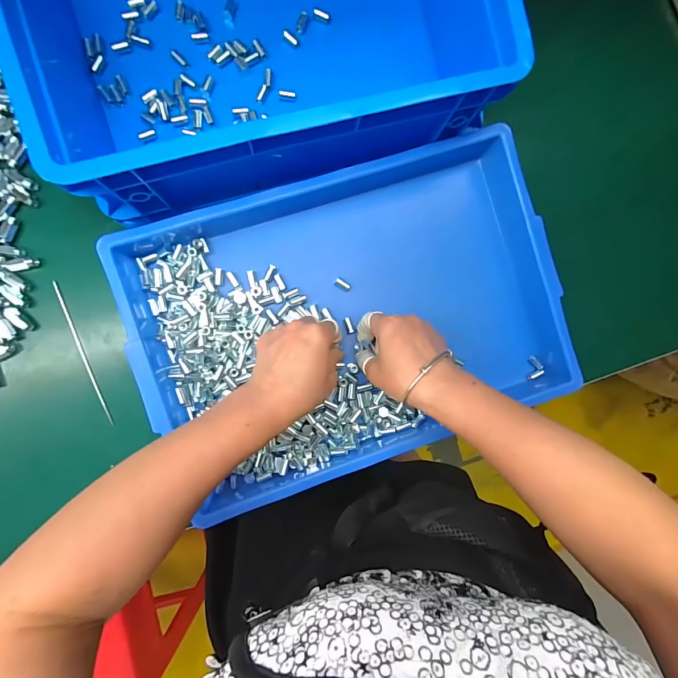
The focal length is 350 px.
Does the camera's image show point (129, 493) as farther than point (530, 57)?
No

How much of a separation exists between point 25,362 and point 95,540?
25.5 centimetres

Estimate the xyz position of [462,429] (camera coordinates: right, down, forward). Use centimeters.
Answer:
(9.6, 7.0, 27.5)

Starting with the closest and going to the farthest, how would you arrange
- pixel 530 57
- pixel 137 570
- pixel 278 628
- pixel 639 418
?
pixel 278 628
pixel 137 570
pixel 530 57
pixel 639 418

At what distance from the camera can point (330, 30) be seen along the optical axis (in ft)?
1.250

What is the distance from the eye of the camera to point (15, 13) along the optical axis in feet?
0.873

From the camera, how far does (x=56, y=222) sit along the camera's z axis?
36.9 cm

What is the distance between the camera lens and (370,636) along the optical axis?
0.150 meters

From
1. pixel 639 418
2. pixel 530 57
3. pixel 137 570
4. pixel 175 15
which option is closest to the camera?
pixel 137 570

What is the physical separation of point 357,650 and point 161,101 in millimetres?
473

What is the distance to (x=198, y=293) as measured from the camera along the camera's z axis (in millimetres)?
367

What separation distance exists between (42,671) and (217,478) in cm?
11.9

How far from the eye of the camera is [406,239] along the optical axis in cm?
43.6

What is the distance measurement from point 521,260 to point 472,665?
36.8 centimetres

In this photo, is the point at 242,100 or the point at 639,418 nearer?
the point at 242,100

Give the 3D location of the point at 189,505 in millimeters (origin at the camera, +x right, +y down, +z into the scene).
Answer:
(-105, 117, 248)

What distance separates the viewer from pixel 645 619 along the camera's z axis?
0.711 ft

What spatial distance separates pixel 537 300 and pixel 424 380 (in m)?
0.192

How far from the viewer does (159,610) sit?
2.347 ft

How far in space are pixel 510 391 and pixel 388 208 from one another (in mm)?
264

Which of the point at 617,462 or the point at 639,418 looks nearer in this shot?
the point at 617,462

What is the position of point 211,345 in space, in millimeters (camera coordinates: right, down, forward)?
(-133, 7, 371)

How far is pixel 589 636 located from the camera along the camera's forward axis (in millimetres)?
156
